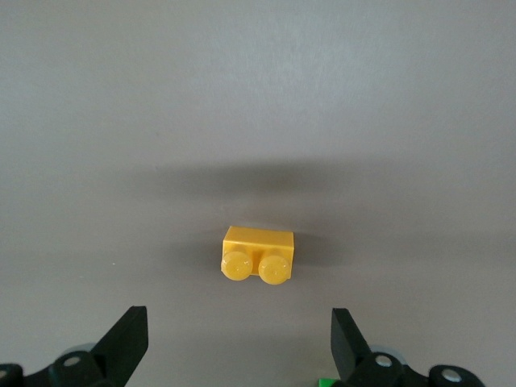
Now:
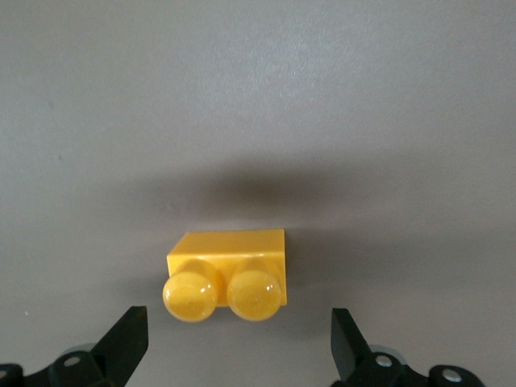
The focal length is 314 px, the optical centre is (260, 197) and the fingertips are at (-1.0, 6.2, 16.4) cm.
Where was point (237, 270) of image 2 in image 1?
[264, 254]
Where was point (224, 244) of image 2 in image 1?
[256, 237]
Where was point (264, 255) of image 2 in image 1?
[280, 247]
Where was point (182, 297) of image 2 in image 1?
[233, 265]
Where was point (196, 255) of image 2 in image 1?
[240, 242]
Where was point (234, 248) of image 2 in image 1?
[262, 241]
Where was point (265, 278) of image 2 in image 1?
[281, 260]
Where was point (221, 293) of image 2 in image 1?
[255, 266]
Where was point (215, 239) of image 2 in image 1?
[249, 233]
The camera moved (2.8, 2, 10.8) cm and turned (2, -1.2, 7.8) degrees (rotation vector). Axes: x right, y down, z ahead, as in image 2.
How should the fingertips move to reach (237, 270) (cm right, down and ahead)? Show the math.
In image 1: (264, 254)
Lens distortion: small
Without the rotation = (264, 254) rotated by (-2, 1.2, -7.8) degrees = (279, 264)
Parallax in x = 279 - 237 = 42 px
Pixels from centre = 279 - 260 = 19 px
Depth = (focal length * move right - pixels from centre * move ahead) / parallax = (314 * 2.8 - 19 * 10.8) / 42 = (879.2 - 205.2) / 42 = 674 / 42 = 16.0 cm
Right of the camera = (x - centre x) * depth / focal length = (237 - 260) * 16.0 / 314 = -1.2 cm
Down from the camera = (y - centre y) * depth / focal length = (270 - 197) * 16.0 / 314 = 3.7 cm
From the fingertips = (right, down, depth) - fingertips = (-1.2, 3.7, 16.0) - (-1.0, 6.2, 16.4) = (-0.2, -2.5, -0.4) cm
If I closed now, would that point be between the fingertips? no
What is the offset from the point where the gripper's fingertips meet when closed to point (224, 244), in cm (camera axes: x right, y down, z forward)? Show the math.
In image 1: (256, 237)
Lens distortion: small
Without the rotation = (256, 237) rotated by (-2, 1.2, -7.8) degrees = (269, 248)
Parallax in x = 269 - 224 = 45 px
Pixels from centre = 269 - 260 = 9 px
Depth = (focal length * move right - pixels from centre * move ahead) / parallax = (314 * 2.8 - 9 * 10.8) / 45 = (879.2 - 97.2) / 45 = 782 / 45 = 17.4 cm
Right of the camera = (x - centre x) * depth / focal length = (224 - 260) * 17.4 / 314 = -2.0 cm
Down from the camera = (y - centre y) * depth / focal length = (244 - 197) * 17.4 / 314 = 2.6 cm
From the fingertips = (right, down, depth) - fingertips = (-2.0, 2.6, 17.4) - (-1.0, 6.2, 16.4) = (-1.0, -3.6, 1.0) cm
If I closed now, would that point be between the fingertips? no
